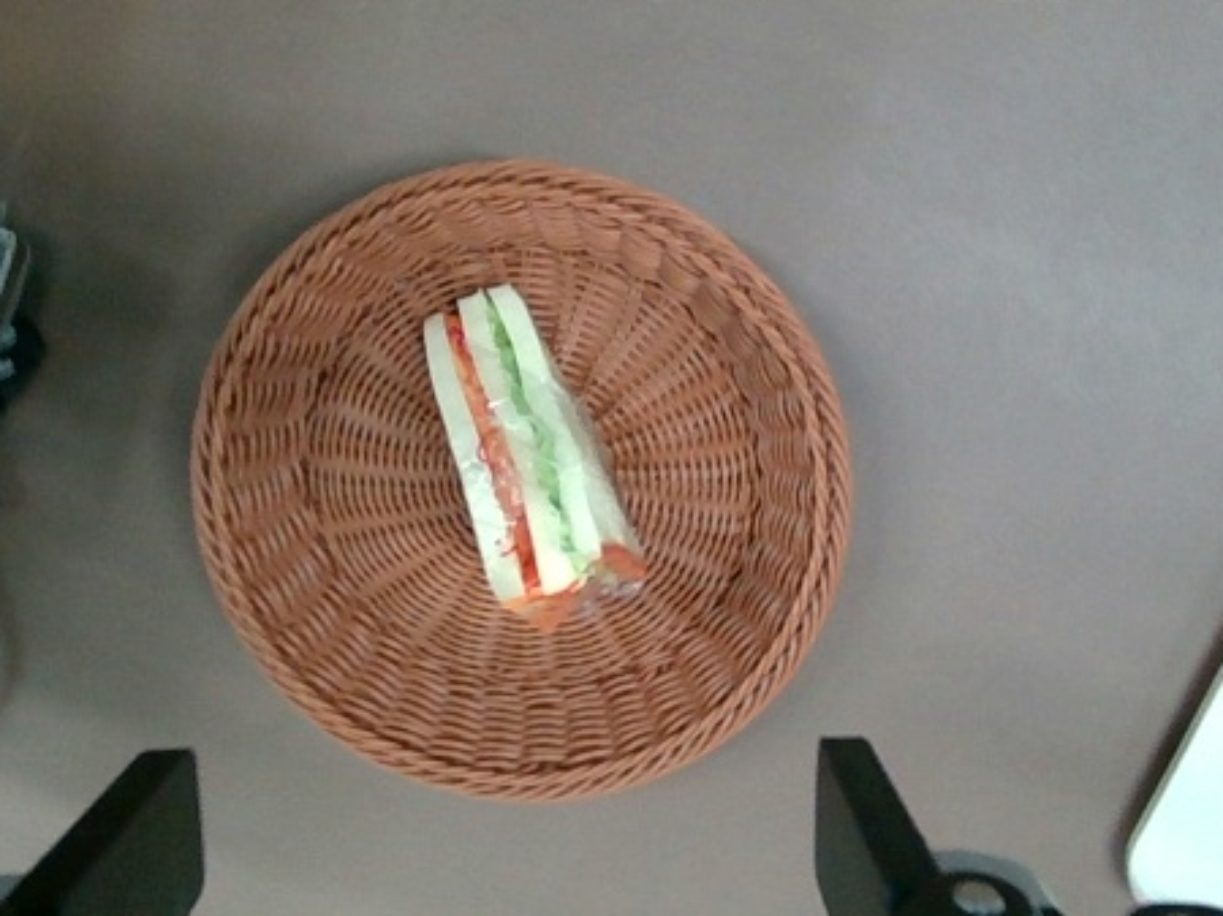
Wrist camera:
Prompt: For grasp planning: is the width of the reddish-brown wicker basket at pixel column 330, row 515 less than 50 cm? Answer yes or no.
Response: yes

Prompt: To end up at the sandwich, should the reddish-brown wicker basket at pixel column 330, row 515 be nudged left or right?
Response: right

